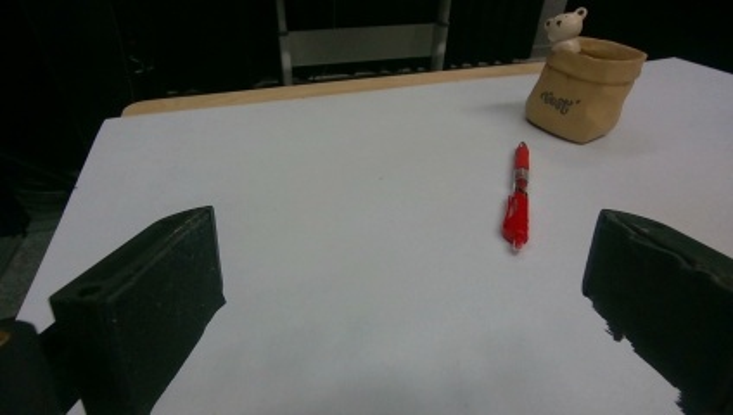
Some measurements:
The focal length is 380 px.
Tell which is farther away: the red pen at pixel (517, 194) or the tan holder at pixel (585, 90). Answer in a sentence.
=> Comparing the tan holder at pixel (585, 90) and the red pen at pixel (517, 194), the more distant object is the tan holder.
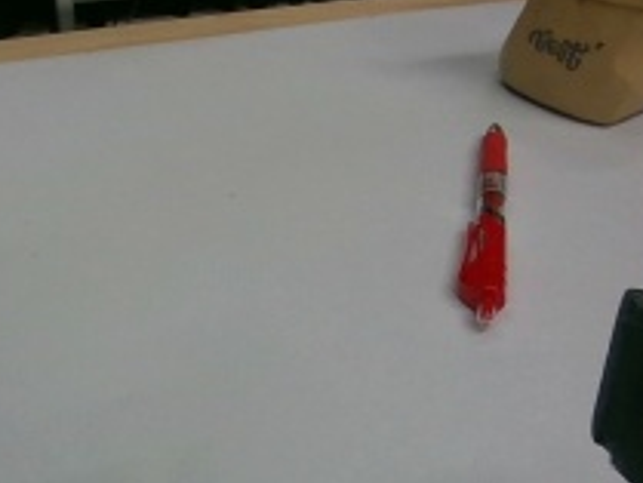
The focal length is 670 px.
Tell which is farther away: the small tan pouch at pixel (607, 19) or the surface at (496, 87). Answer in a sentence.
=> Comparing the surface at (496, 87) and the small tan pouch at pixel (607, 19), the more distant object is the surface at (496, 87).
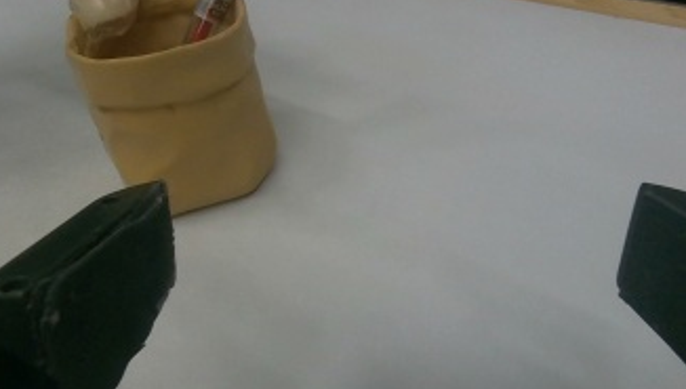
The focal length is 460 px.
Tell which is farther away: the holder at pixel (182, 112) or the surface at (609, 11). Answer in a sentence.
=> Comparing the surface at (609, 11) and the holder at pixel (182, 112), the more distant object is the surface at (609, 11).
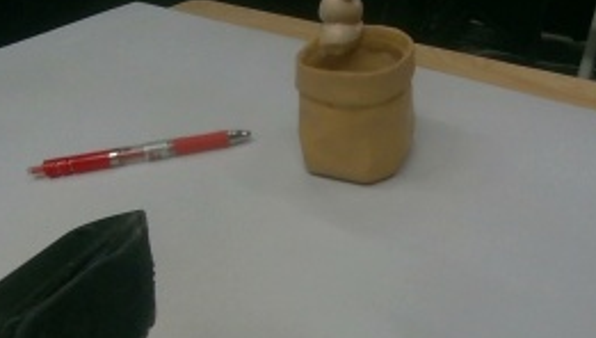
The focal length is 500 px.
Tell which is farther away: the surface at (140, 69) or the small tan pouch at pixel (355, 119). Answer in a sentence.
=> Comparing the small tan pouch at pixel (355, 119) and the surface at (140, 69), the more distant object is the surface at (140, 69).
